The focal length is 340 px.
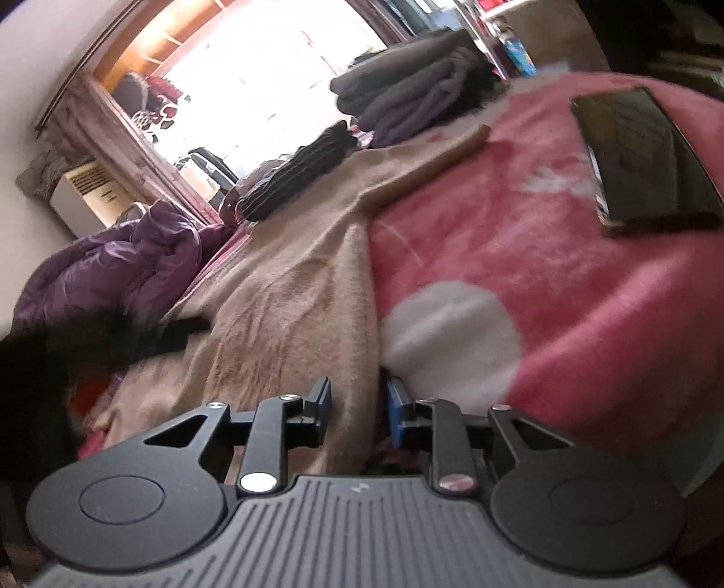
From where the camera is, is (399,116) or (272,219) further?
(272,219)

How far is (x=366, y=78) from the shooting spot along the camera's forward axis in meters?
0.444

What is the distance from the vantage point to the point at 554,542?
0.037 metres

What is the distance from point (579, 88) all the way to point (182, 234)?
98.2 cm

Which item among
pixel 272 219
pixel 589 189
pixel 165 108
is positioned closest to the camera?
pixel 589 189

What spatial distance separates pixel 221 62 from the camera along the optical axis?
8.655 ft

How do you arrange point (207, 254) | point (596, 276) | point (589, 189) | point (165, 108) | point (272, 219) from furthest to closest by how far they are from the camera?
point (165, 108)
point (207, 254)
point (272, 219)
point (589, 189)
point (596, 276)

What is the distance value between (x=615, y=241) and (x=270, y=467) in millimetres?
158

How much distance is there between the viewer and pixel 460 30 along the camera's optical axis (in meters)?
0.349

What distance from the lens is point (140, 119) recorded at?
6.408ft

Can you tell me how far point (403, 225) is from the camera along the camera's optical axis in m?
0.239

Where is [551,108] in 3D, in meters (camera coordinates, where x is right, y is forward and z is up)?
(0.167, 0.219, 0.171)

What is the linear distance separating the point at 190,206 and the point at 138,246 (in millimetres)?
1524

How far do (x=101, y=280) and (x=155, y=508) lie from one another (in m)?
1.019

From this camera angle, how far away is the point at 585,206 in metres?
0.140

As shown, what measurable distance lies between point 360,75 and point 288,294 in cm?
40.8

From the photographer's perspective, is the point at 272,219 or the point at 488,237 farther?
the point at 272,219

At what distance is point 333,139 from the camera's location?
46.1 centimetres

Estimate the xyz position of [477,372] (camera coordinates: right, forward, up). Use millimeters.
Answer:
(48, 129, -27)

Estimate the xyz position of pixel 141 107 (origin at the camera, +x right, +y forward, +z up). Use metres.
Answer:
(-1.728, 1.922, 1.583)

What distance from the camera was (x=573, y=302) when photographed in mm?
117

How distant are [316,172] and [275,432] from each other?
0.472m
